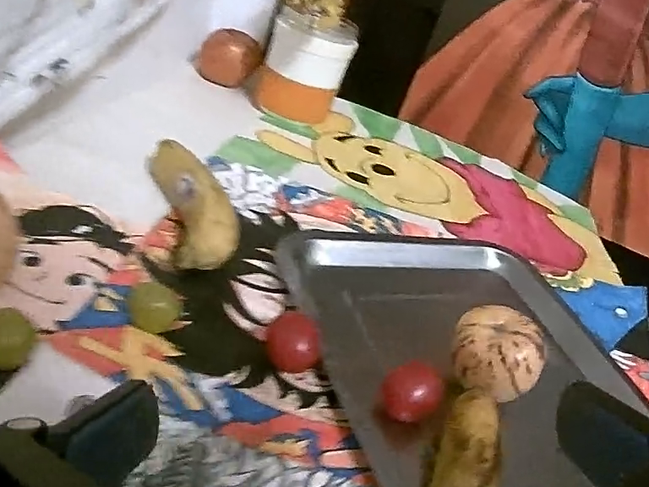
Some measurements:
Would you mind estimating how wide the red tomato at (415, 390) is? 0.03 meters
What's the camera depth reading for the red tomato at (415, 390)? 0.30 meters
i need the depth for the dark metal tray 0.39 meters
